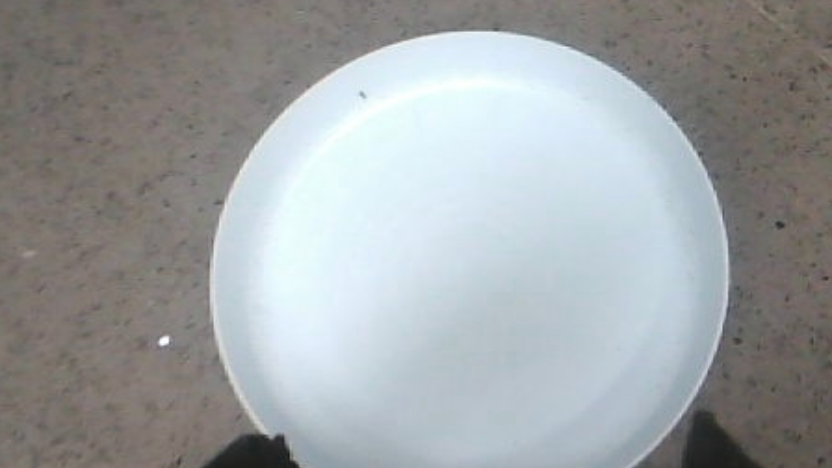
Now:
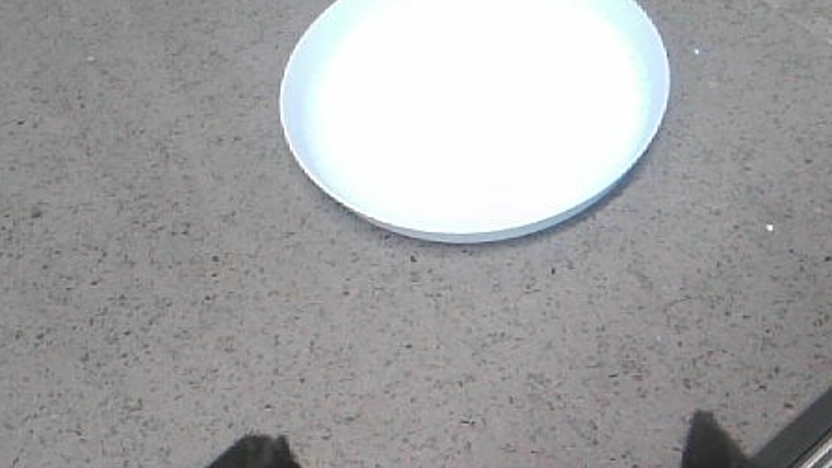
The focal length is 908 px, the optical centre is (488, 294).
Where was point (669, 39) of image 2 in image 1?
[716, 150]
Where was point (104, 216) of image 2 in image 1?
out of view
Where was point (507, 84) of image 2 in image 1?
[509, 243]
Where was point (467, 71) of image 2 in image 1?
[453, 222]
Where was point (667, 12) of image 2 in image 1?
[712, 98]
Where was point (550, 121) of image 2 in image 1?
[571, 304]
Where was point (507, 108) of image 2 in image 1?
[513, 284]
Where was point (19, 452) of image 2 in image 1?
out of view
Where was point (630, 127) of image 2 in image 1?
[678, 319]
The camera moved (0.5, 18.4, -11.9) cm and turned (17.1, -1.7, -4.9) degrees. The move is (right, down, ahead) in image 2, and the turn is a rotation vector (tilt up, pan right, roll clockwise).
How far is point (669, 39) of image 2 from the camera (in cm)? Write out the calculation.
Same point in image 1: (716, 150)
Lens distortion: small
Corrected for the turn = (716, 150) rotated by (-17.1, 1.7, 4.9) degrees = (745, 444)
Parallax in y = 444 - 39 = 405 px
Pixels from centre = 444 - 294 = 150 px
Depth = (focal length * move down - pixels from centre * move ahead) / parallax = (908 * 18.4 - 150 * (-11.9)) / 405 = (16707.2 - (-1785)) / 405 = 18492.2 / 405 = 45.7 cm
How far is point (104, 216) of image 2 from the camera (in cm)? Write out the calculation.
Same point in image 1: out of view, so can't triangulate
Estimated depth ≈ 42.3 cm
